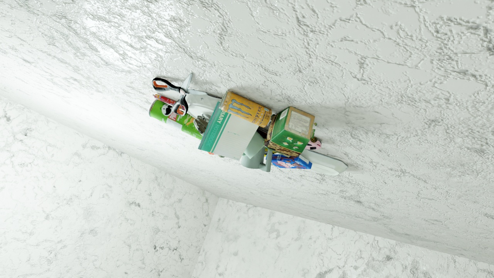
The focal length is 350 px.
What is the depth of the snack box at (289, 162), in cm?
131.8
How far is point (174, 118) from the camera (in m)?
1.237
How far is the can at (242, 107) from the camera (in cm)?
101.5
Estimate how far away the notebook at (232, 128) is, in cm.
112.3
